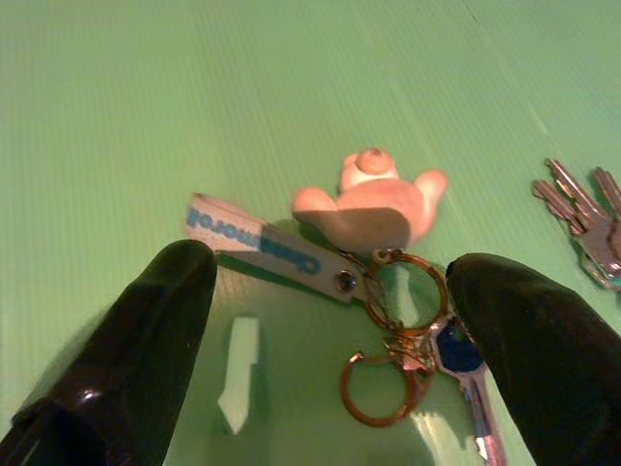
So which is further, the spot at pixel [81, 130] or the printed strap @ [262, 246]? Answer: the spot at pixel [81, 130]
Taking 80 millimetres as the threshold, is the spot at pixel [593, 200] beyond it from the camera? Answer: yes
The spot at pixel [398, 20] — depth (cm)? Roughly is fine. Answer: about 20 centimetres
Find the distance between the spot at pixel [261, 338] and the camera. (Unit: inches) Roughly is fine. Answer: about 5 inches
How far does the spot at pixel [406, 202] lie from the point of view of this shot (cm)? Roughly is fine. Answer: about 13 centimetres
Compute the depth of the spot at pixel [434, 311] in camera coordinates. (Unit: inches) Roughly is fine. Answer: about 5 inches
